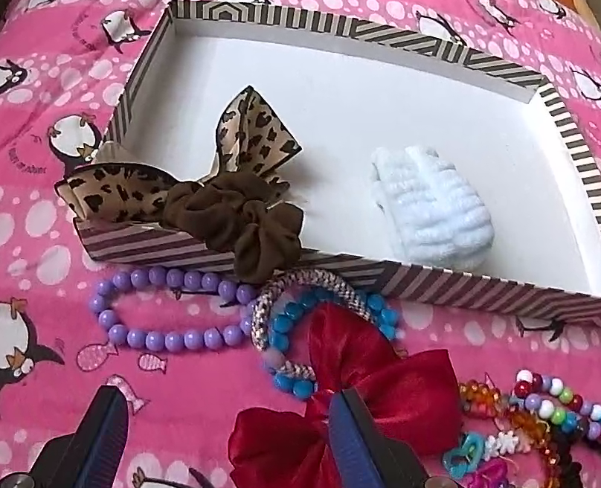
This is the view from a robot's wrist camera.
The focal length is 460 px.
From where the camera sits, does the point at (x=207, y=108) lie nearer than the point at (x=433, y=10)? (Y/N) Y
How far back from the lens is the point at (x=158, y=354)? 202 mm
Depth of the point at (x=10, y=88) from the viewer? 274 mm
